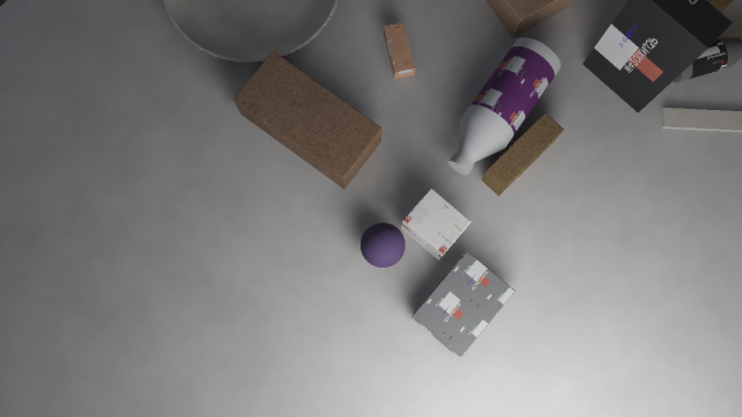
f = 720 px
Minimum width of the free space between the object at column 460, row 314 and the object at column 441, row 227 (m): 0.02 metres
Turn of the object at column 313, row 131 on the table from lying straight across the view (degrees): 37 degrees
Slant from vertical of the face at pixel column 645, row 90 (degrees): 0 degrees
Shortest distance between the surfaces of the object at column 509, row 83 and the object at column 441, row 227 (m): 0.05 metres
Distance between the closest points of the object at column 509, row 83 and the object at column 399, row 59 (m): 0.09 metres
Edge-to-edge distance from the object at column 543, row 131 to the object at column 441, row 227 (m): 0.06 metres
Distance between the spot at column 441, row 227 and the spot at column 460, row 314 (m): 0.11 metres
